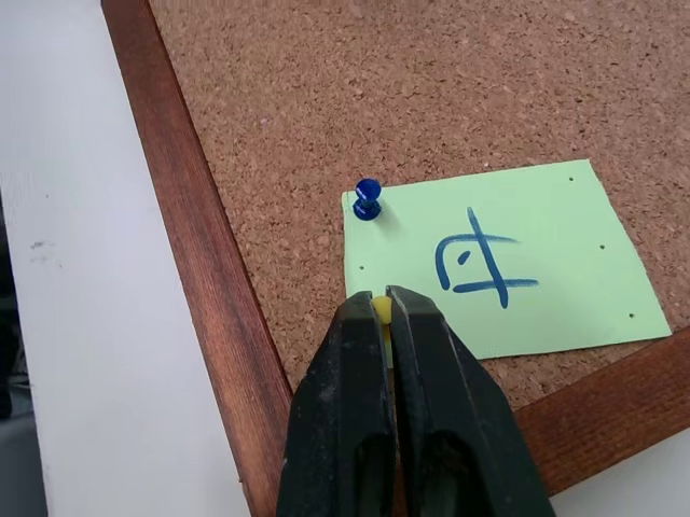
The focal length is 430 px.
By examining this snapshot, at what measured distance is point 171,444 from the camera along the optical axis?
113mm

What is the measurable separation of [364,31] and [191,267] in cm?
10.3

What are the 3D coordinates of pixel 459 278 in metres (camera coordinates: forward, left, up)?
(0.113, -0.032, -0.005)

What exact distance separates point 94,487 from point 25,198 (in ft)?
0.345

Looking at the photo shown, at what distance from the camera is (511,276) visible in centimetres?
11.1

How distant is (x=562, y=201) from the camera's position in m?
0.118

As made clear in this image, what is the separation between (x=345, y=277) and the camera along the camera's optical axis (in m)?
0.116

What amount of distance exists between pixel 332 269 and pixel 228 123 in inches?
2.53

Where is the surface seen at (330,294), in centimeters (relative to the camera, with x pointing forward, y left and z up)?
(11.5, 0.3, -1.0)

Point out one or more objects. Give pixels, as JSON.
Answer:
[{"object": "yellow pushpin", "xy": [381, 312]}]

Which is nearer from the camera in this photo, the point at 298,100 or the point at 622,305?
the point at 622,305

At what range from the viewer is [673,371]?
3.83 inches

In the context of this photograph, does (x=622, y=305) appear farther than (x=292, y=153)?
No

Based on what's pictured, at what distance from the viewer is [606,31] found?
140 millimetres

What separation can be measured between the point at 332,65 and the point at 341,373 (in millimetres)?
116

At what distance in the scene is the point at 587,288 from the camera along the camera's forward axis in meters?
0.108

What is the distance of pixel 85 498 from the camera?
11.0cm

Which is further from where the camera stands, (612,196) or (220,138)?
(220,138)
